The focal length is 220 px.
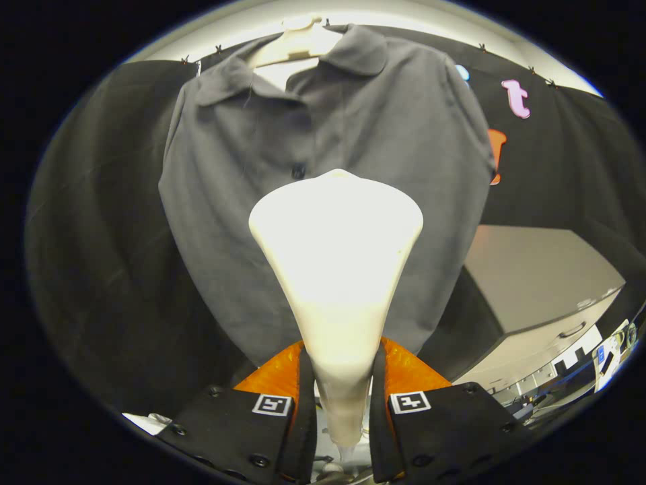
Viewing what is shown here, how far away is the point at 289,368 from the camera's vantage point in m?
0.102

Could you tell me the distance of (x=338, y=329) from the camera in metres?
0.109

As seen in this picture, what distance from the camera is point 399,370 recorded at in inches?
3.65

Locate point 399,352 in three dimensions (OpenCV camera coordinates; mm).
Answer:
(46, 79, 112)

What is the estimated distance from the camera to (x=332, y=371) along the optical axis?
107 mm

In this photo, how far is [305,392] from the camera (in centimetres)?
7.9

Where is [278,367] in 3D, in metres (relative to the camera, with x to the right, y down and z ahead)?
(-0.028, 0.082, 0.103)

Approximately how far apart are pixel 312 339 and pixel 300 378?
0.096 feet

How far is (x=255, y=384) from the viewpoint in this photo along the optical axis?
84mm

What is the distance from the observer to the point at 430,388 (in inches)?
2.75

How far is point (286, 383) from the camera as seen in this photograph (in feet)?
0.285

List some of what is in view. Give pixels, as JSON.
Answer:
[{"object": "pale hanger", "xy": [294, 44]}]
